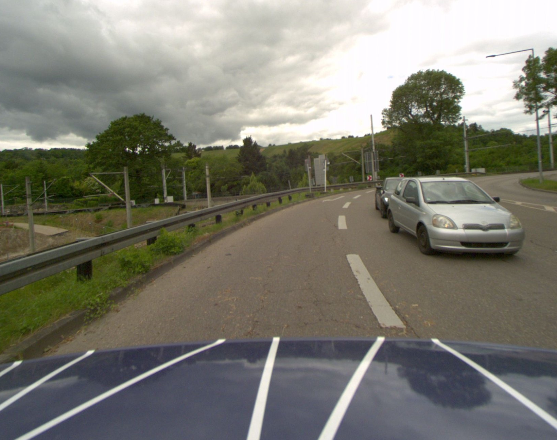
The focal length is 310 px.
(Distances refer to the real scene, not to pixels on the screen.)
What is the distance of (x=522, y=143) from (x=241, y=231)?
84.6 metres

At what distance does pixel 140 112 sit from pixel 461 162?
69.7 metres

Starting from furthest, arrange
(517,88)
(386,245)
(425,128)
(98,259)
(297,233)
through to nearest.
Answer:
(425,128), (517,88), (297,233), (386,245), (98,259)

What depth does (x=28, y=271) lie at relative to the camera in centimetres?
352

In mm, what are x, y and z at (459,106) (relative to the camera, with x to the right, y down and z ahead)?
(39914, -24925, 65716)

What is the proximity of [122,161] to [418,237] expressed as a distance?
64.0 m

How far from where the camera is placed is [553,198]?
1716 centimetres

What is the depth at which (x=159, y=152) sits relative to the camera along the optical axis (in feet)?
218

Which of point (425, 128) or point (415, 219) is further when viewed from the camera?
point (425, 128)

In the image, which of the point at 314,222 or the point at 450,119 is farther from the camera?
the point at 450,119

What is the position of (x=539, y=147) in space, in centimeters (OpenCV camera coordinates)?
(2136, -593, 2490)

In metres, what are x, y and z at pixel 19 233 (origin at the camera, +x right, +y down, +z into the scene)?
(-33.98, 1.58, 40.88)

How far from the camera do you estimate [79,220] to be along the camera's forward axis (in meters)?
50.3

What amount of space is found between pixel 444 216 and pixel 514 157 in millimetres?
75776

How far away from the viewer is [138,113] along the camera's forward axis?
63.6 meters

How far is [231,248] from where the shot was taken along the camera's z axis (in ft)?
26.0

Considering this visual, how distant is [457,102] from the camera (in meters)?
65.1

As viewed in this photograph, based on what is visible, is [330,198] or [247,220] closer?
[247,220]

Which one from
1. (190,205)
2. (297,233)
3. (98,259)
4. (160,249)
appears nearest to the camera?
(98,259)

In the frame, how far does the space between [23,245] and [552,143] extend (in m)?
88.4

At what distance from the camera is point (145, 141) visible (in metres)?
58.5

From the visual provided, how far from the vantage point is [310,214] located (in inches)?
567

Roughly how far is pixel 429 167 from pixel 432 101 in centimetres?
1552
